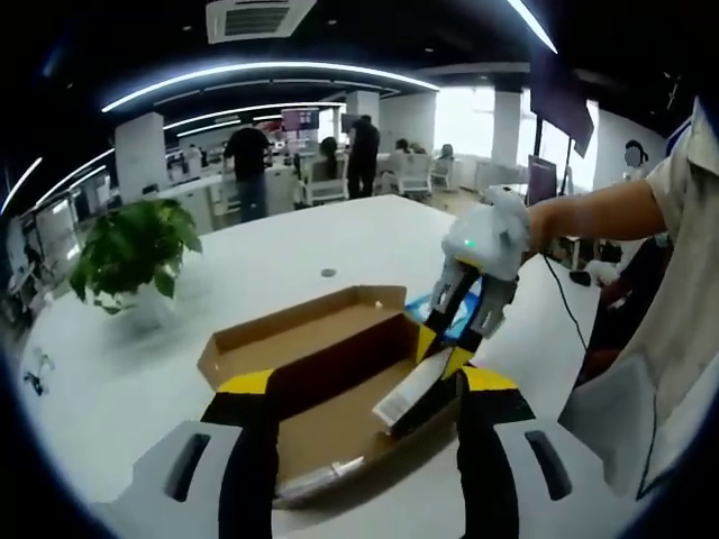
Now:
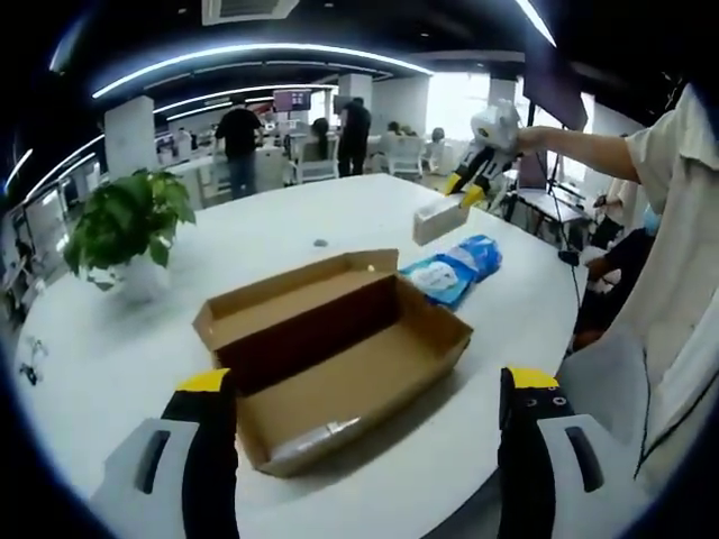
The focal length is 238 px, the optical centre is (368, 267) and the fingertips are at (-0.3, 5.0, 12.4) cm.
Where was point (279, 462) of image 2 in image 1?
[285, 496]
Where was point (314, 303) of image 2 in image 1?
[319, 345]
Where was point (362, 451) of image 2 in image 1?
[364, 489]
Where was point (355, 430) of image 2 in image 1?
[358, 470]
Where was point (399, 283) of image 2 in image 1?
[406, 321]
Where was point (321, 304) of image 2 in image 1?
[327, 347]
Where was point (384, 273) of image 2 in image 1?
[392, 311]
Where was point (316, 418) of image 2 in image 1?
[321, 456]
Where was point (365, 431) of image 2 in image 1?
[368, 470]
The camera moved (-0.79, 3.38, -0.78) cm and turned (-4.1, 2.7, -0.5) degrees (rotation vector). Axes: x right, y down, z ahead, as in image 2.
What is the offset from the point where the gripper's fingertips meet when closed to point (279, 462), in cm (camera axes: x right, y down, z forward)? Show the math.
Same point in image 1: (285, 496)
Lens distortion: too large to triangulate
Estimated depth ≈ 14.4 cm
Right of the camera ≈ -7.8 cm
Down from the camera ≈ 17.0 cm
From the fingertips = (right, down, depth) - fingertips = (-7.8, 17.0, 14.4) - (-0.3, 5.0, 12.4) = (-7.5, 12.0, 2.0) cm
Would closing now pinch that exact spot? no
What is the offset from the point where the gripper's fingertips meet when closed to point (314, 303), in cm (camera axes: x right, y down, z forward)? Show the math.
Same point in image 1: (319, 345)
Lens distortion: too large to triangulate
Estimated depth ≈ 31.0 cm
Right of the camera ≈ -7.3 cm
Down from the camera ≈ 4.8 cm
From the fingertips = (right, down, depth) - fingertips = (-7.3, 4.8, 31.0) - (-0.3, 5.0, 12.4) = (-7.0, -0.2, 18.6) cm
Would closing now pinch that exact spot? no
